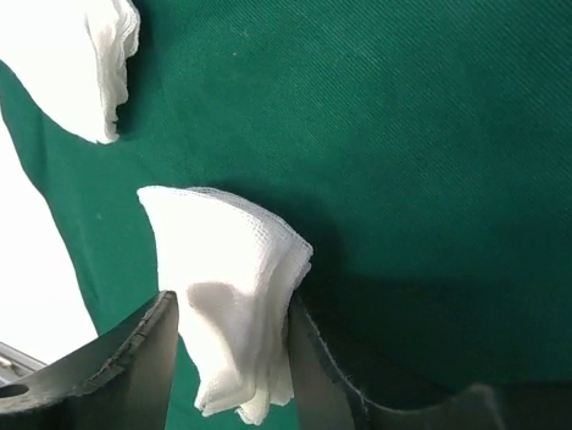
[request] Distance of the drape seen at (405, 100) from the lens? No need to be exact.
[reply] 11cm.
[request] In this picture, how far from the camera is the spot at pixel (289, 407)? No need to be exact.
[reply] 16cm.
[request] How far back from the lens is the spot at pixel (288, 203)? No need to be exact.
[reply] 13cm.
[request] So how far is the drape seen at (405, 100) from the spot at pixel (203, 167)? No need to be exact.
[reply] 7cm.
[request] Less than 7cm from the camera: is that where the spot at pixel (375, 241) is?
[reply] No.
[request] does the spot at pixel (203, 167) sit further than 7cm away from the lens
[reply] Yes.
